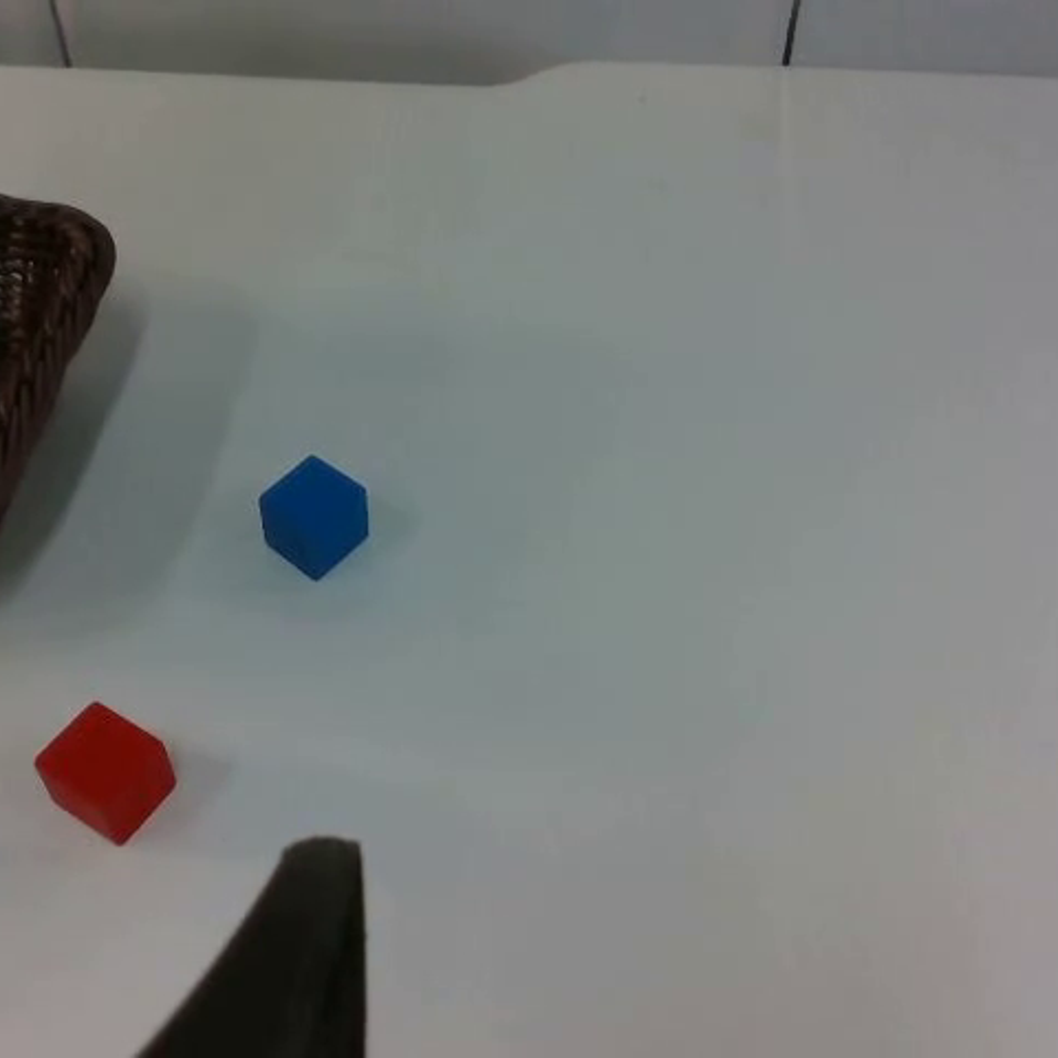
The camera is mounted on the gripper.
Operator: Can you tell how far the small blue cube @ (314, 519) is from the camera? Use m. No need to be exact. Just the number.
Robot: 0.49
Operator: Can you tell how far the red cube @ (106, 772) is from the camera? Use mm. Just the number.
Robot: 423
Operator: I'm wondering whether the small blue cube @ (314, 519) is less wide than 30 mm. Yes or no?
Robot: No
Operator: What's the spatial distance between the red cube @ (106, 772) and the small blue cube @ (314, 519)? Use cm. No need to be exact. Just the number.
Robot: 12
